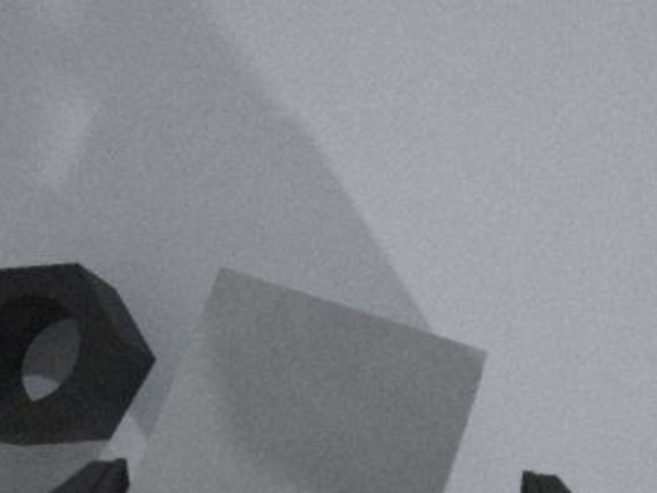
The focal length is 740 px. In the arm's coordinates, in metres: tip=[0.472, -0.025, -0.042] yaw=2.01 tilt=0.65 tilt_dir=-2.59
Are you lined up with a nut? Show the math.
Nut: pixel (6, 336)
Where the gripper would land if lowered straight down: (351, 492)
Error right in the picture ≈ -0.084 m
Error up in the picture ≈ 0.034 m
Picture right, in the arm's axes = (cos(yaw), sin(yaw)) = (cos(2.01), sin(2.01)) = (-0.425, 0.905)
Picture up, in the arm's axes = (-sin(yaw), cos(yaw)) = (-0.905, -0.425)
Move = error right * picture right + error up * picture up = -0.084 * (-0.425, 0.905) + 0.034 * (-0.905, -0.425) = (0.005, -0.090) m
Goal = tip + move = (0.472, -0.025) + (0.005, -0.090) = (0.477, -0.115) m
Distance to move = sqrt(0.005^2 + (-0.090)^2) = 0.090 m
Lined up (within 0.02 m)? 0.090 >= 0.02, so no
